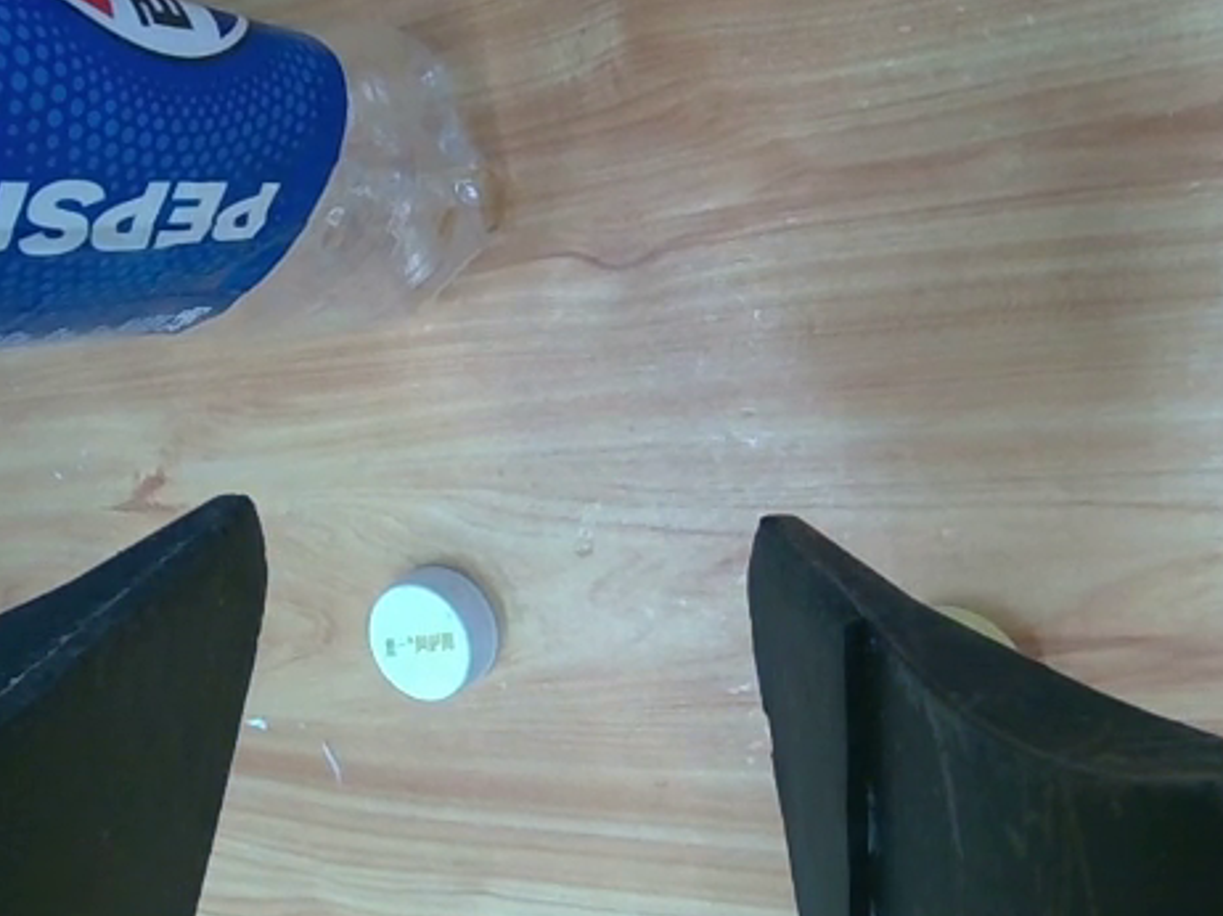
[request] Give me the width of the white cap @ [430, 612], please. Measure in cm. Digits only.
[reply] 3.1
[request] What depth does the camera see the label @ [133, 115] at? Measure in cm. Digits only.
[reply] 15.5
